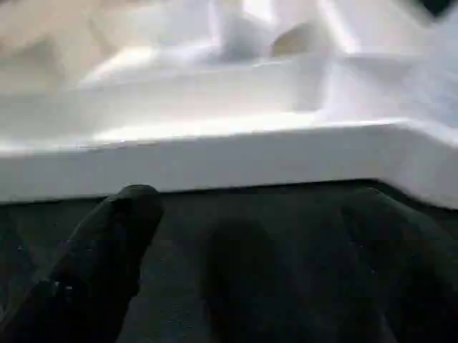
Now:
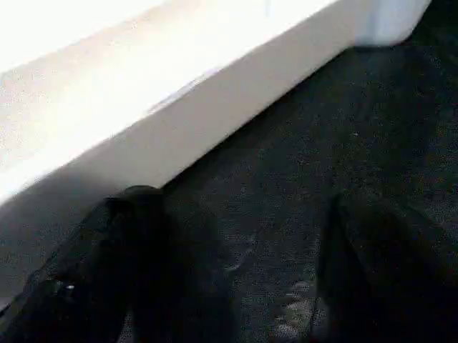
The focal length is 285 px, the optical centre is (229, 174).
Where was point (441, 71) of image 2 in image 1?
out of view
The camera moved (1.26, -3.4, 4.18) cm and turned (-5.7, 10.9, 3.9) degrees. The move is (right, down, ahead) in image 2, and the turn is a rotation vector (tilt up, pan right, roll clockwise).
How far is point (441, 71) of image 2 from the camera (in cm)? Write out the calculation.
Match in image 1: out of view, so can't triangulate
Estimated depth: about 16.6 cm
